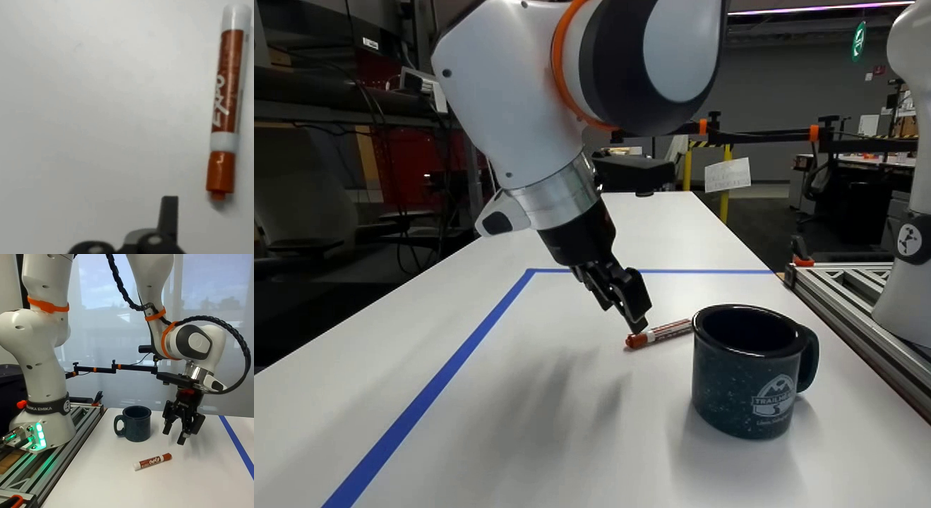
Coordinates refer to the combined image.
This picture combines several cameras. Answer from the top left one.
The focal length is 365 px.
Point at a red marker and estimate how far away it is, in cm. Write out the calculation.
Location: (226, 94)
Endpoints: (213, 104), (241, 107)
Apparent size = sqrt((241 - 213)^2 + (107 - 104)^2) = 28 px
Actual size: about 1.7 cm
Depth = focal length * actual size / apparent size = 365 * 1.7 / 28 = 22.2 cm
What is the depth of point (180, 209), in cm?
22.4
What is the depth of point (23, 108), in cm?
24.0
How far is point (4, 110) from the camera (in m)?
0.24
